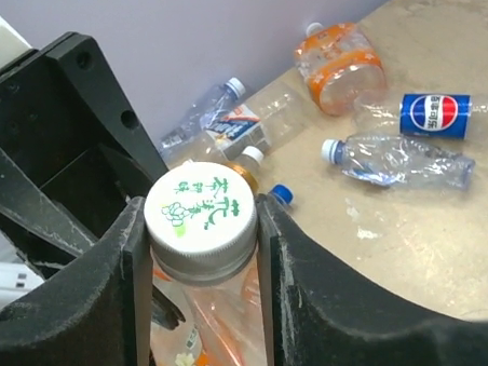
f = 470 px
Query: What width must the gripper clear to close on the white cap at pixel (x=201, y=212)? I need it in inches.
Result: 1.2 in
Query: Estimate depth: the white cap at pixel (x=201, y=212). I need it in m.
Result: 0.134 m
